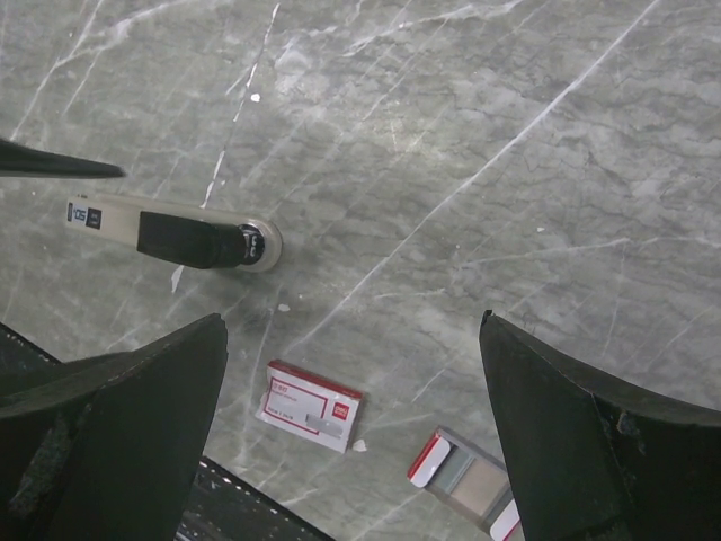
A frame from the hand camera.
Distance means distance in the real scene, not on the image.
How far is pixel (379, 26) from pixel (34, 356)? A rough figure will do. Don't use digits.
=> Thirty-seven centimetres.
How far is pixel (337, 33) from pixel (312, 197)? A rough figure will do. Don't use digits.
=> Ten centimetres.
How far is pixel (552, 253) from pixel (217, 149)? A rough figure will do. Don't use digits.
=> Twenty-three centimetres.
What's farther from the viewpoint: pixel (217, 149) or pixel (34, 356)?
=> Pixel (34, 356).
